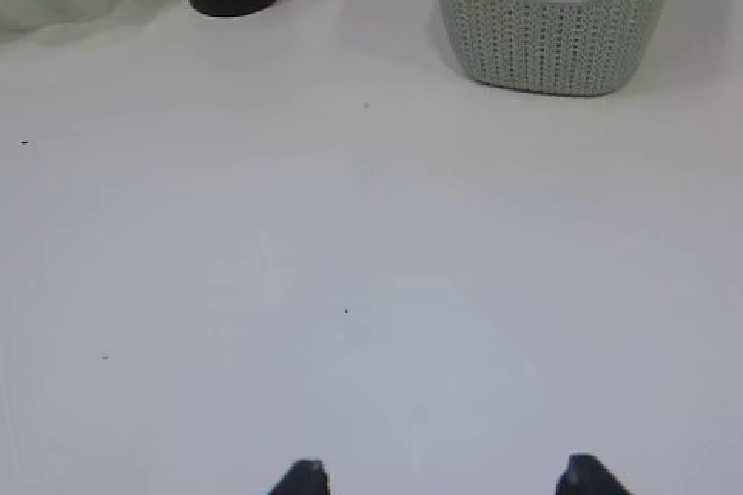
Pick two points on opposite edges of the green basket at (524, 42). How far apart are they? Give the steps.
Physical size ≈ 13.0 cm
Edges: (449, 37), (649, 37)
Size in the image = 649 - 449 = 200 px
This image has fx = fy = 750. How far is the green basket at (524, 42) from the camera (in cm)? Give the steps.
Depth = focal length * physical size / size in the image = 750 * 13.0 / 200 = 48.8 cm
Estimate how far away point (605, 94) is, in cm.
51.5
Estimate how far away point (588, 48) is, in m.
0.478
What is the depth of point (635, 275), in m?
0.414
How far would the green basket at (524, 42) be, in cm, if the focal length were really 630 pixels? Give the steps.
Depth = focal length * physical size / size in the image = 630 * 13.0 / 200 = 41.0 cm
